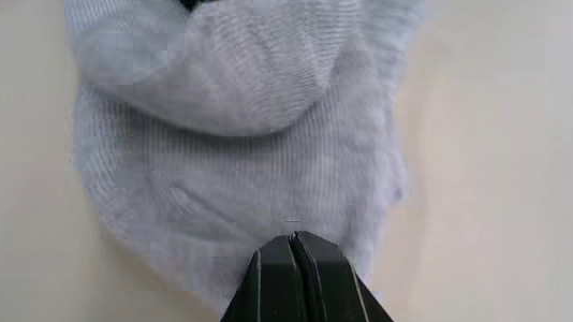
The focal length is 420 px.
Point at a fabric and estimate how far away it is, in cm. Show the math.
Position in the image: (235, 123)
Opposite edges: (74, 139), (392, 120)
Size in pixels = √((392 - 74)² + (139 - 120)²) = 319 px
Actual size ≈ 8.1 cm
Distance from the camera = focal length × actual size / size in pixels = 420 × 8.1 / 319 = 10.7 cm
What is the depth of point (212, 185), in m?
0.10
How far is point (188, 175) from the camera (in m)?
0.10
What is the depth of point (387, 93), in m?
0.11
